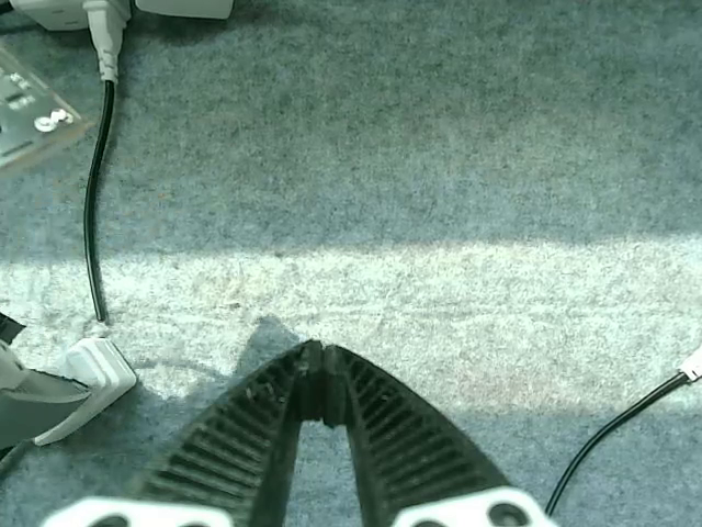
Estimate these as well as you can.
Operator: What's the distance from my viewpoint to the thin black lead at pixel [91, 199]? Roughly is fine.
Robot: ~10 inches.
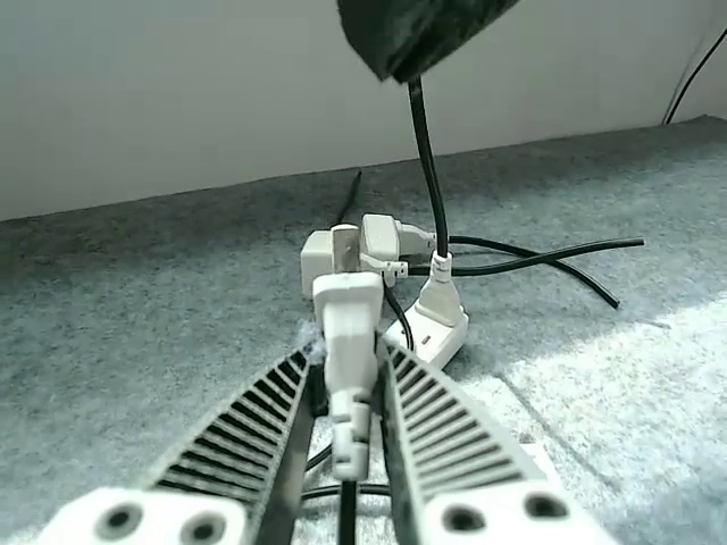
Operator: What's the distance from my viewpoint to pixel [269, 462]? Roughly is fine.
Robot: ~3 inches.
